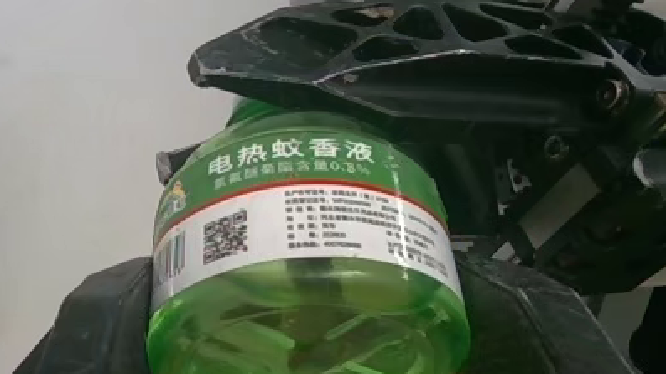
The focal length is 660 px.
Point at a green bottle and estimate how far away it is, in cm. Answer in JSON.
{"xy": [299, 284], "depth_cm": 7.5}
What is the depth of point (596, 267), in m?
0.12
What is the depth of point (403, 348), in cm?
8.4
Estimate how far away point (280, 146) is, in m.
0.09
